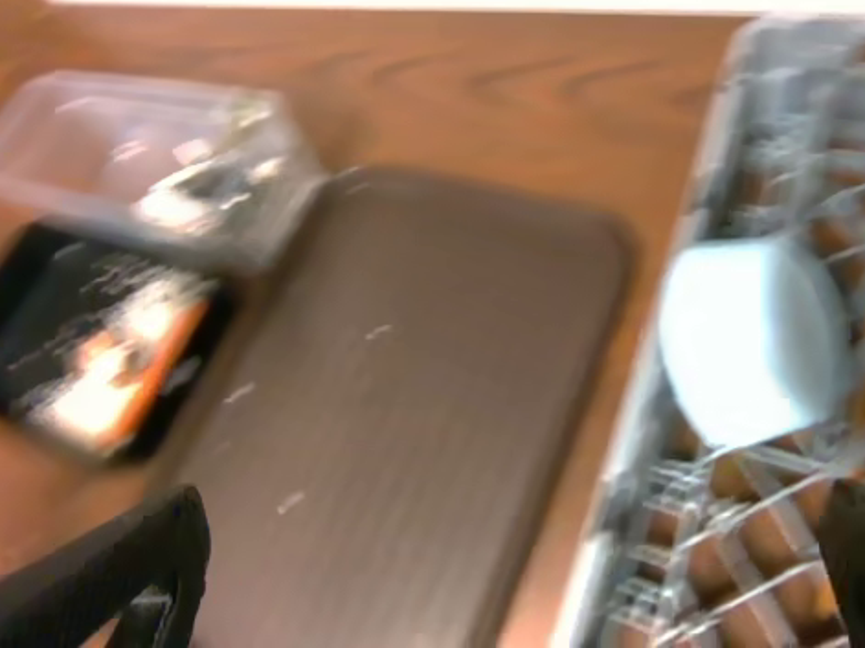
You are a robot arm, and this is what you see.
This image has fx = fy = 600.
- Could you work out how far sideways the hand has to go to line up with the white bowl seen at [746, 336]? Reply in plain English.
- My estimate is 10.7 cm right.
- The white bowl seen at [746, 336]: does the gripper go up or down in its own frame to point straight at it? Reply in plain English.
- Move the gripper down.
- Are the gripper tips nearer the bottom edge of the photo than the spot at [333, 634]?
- No.
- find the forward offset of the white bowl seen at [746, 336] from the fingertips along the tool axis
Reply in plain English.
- Looks like 18.3 cm.
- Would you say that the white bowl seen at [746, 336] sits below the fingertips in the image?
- No.
